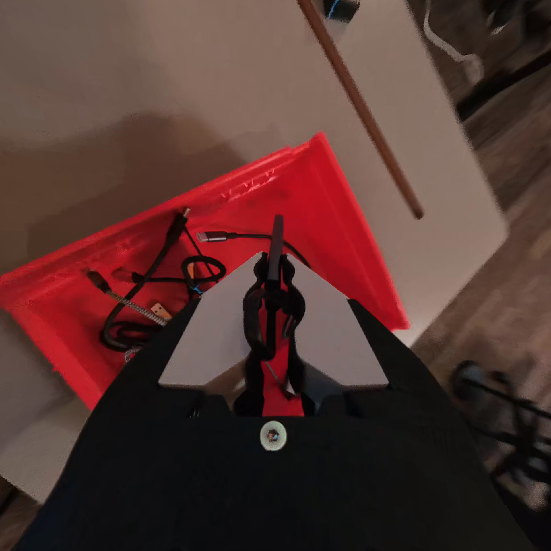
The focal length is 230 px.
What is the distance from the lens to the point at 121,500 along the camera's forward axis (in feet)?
0.14

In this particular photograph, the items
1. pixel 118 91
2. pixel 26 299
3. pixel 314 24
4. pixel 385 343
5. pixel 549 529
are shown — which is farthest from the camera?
pixel 549 529

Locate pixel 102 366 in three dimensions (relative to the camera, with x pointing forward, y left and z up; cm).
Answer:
(22.6, 16.9, -8.9)

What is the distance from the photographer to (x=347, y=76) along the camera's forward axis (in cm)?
32.5

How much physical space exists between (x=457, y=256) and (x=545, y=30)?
2425 millimetres

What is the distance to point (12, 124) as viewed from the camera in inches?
8.55

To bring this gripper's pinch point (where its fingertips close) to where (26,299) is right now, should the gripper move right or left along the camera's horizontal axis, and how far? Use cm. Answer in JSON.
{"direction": "left", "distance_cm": 19.6}

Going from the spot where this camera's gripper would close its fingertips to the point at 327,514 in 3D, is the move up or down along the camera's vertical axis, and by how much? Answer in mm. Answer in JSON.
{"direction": "down", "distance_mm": 55}

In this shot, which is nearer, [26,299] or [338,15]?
[26,299]

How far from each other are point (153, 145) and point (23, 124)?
110 mm

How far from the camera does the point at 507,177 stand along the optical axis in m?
1.50

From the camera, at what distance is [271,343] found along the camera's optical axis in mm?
110

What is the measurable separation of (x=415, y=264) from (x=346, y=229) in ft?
0.68

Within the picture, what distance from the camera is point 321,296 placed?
0.10 meters

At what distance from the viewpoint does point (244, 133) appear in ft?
0.93

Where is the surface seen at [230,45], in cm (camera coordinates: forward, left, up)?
(27.5, 5.4, 27.4)

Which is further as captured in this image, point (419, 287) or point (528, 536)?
point (528, 536)

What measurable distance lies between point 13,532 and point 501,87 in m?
3.01

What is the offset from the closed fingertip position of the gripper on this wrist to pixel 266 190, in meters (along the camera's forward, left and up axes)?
(0.123, 0.010, 0.088)

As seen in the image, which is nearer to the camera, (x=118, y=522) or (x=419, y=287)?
(x=118, y=522)

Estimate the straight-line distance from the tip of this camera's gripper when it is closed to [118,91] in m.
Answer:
0.26

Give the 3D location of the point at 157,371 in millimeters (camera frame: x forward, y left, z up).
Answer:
(68, 35, -28)

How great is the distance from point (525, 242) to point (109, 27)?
7.563 feet

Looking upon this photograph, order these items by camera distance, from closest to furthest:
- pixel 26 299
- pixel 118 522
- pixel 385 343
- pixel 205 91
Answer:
pixel 118 522 < pixel 385 343 < pixel 26 299 < pixel 205 91

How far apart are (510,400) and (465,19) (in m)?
2.17

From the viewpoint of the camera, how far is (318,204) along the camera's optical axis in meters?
0.25

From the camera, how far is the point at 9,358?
0.22 m
